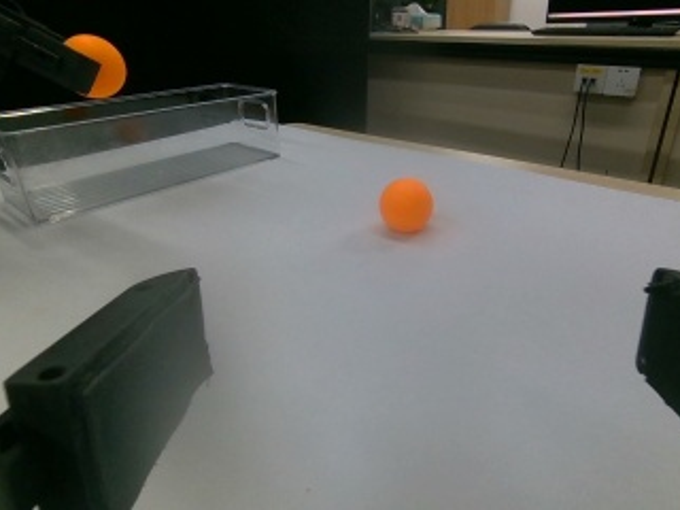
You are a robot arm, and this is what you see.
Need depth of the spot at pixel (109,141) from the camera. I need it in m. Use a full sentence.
Seen from the camera, the spot at pixel (109,141) lies at a depth of 0.398 meters.
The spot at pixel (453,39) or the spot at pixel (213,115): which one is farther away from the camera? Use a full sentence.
Checking the spot at pixel (453,39) against the spot at pixel (213,115), the farther from the camera turns out to be the spot at pixel (453,39).
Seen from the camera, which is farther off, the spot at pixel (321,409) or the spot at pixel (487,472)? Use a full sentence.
From the camera's viewpoint, the farther of the spot at pixel (321,409) and the spot at pixel (487,472) is the spot at pixel (321,409).
